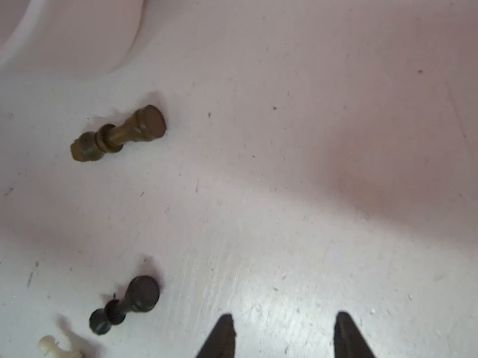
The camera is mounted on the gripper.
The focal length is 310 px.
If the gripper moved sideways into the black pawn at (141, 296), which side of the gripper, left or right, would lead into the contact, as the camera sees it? Left
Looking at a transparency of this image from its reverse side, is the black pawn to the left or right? Right
